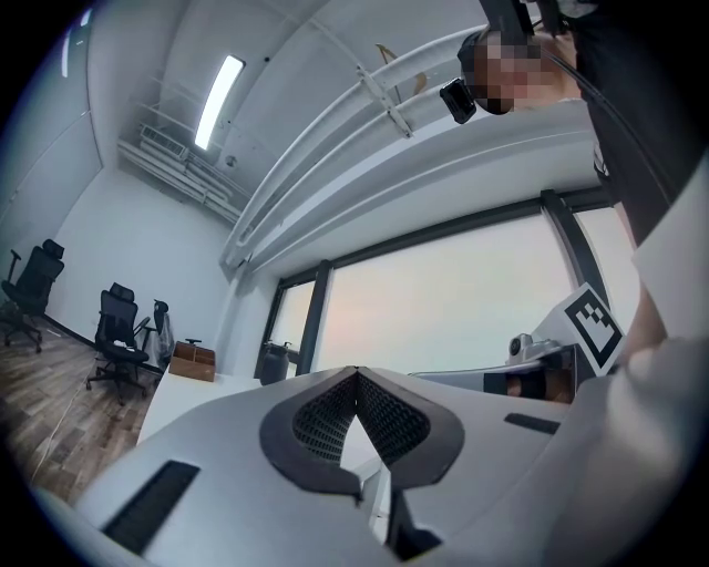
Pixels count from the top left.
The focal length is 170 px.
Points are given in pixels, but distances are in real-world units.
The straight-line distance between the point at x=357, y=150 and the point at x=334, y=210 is 55 centimetres.
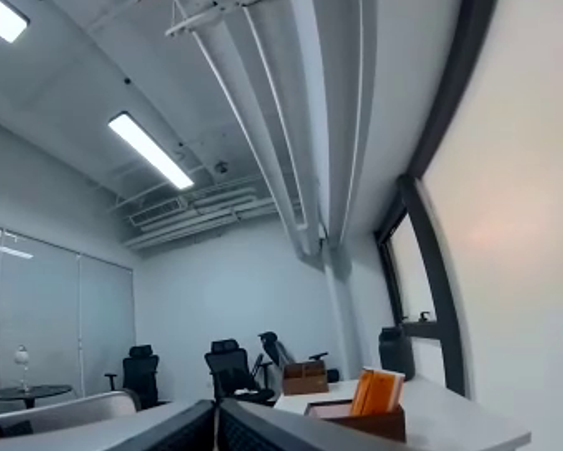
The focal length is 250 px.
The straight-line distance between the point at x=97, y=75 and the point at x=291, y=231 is 248 centimetres.
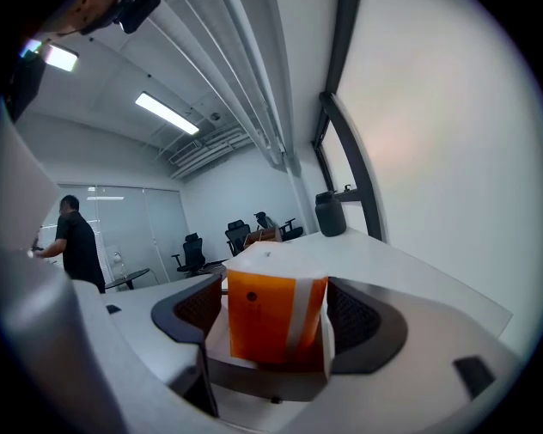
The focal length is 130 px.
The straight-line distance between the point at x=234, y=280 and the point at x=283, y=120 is 184 centimetres.
